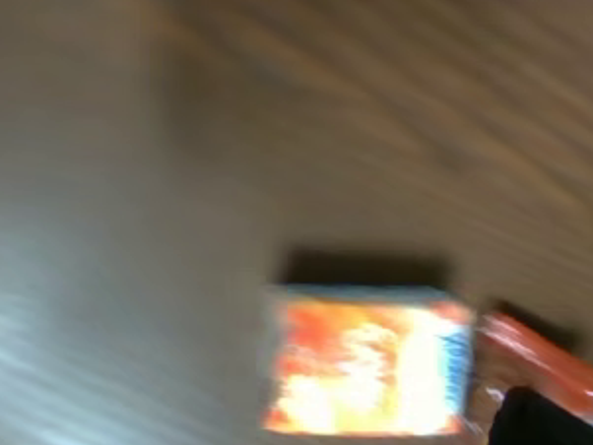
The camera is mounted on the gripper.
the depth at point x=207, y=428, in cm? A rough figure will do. About 26 centimetres from the camera.
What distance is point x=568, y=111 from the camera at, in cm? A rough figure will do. Around 28 centimetres.
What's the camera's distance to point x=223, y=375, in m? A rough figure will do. Depth: 0.26 metres.
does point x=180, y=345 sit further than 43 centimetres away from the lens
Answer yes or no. no
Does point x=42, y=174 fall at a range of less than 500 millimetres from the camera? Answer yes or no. yes
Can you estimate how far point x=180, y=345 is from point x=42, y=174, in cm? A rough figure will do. approx 9 centimetres
